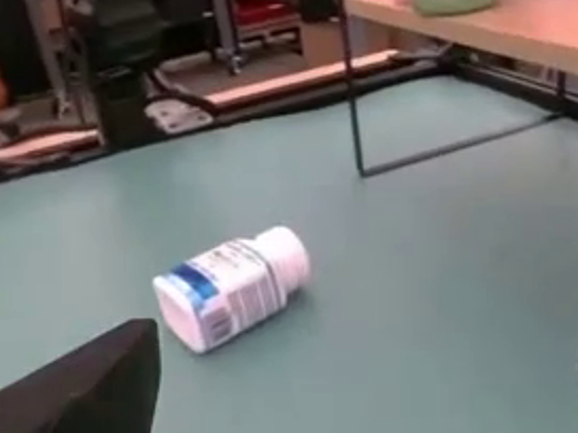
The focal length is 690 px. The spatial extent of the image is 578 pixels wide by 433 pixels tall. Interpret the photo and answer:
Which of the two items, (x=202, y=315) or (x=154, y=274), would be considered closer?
(x=202, y=315)

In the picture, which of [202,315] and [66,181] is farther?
[66,181]

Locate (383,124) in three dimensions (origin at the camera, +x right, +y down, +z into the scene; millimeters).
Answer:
(92, -89, 667)

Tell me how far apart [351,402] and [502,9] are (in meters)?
0.228

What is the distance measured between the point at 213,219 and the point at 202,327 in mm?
179

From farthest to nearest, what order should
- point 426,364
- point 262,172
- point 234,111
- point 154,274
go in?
point 234,111, point 262,172, point 154,274, point 426,364

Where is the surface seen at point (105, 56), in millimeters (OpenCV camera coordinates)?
(-175, -153, 661)

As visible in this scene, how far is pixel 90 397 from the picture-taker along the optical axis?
0.264 ft

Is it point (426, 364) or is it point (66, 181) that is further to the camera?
point (66, 181)

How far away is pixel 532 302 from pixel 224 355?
17.4cm

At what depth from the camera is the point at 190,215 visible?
1.814ft

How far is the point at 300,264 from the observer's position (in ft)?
1.324

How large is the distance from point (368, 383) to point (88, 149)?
1.548 ft

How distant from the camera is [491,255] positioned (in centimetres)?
43.0

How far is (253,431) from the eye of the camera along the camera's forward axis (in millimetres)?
325

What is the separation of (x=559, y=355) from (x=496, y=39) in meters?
0.161

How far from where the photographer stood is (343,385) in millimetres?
344

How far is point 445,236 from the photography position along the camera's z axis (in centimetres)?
46.0

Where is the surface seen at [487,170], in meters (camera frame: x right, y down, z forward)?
(0.157, -0.036, 0.541)

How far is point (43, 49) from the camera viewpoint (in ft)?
13.348

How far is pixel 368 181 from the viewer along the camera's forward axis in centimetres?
55.9

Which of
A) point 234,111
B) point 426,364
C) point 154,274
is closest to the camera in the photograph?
point 426,364

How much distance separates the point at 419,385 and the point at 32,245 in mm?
349
